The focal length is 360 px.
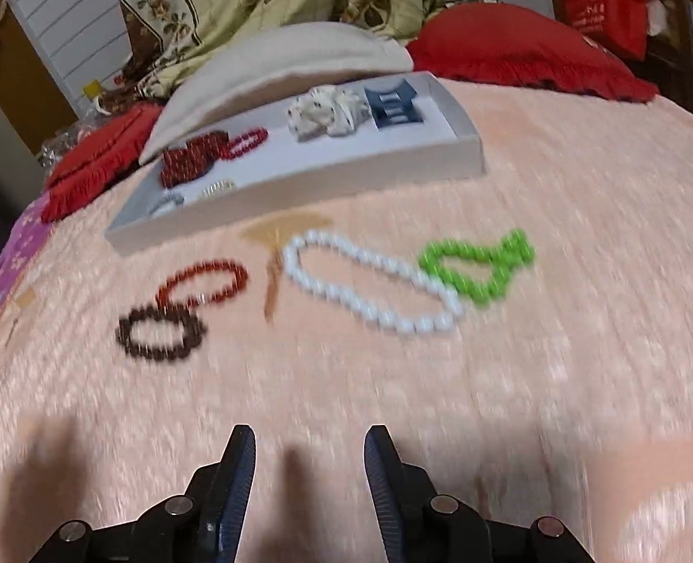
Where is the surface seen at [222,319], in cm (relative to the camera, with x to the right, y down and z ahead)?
(-7.4, 2.2, 20.8)

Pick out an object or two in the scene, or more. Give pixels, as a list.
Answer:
- white bead string [370,280]
- dark brown bracelet [159,333]
- red bracelet [206,280]

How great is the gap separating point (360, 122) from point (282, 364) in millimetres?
280

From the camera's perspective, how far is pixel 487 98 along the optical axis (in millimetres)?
359

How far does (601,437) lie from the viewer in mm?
111

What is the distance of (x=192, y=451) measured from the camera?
149mm

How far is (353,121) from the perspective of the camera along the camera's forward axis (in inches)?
13.34

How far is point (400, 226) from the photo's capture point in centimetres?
22.7

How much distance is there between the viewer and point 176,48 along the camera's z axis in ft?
2.78

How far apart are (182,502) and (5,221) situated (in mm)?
1934

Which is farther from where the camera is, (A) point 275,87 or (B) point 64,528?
(A) point 275,87

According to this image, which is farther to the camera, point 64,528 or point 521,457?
point 521,457

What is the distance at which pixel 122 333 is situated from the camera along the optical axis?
0.734 ft

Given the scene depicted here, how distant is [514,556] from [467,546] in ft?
0.04

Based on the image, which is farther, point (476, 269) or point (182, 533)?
point (476, 269)

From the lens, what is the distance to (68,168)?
50.1 cm

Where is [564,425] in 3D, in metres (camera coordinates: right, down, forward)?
(0.090, 0.053, 0.119)

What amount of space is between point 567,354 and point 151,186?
42.6 centimetres
